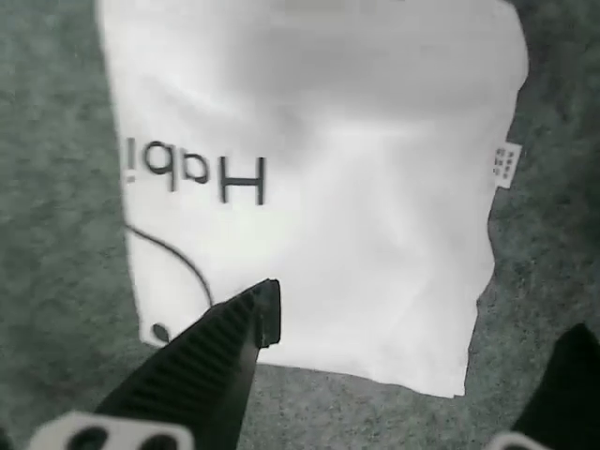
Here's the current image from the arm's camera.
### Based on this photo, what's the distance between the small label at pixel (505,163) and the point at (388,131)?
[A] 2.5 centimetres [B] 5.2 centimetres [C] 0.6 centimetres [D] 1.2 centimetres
[B]

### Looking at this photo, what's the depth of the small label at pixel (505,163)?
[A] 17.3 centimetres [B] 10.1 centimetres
[A]

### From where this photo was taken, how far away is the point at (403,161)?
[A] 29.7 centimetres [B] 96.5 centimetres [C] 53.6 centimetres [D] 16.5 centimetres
[D]

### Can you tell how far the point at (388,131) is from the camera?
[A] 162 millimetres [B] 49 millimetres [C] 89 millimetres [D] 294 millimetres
[A]

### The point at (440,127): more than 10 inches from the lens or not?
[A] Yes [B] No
[B]

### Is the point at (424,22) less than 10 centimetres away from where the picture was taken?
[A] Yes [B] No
[B]

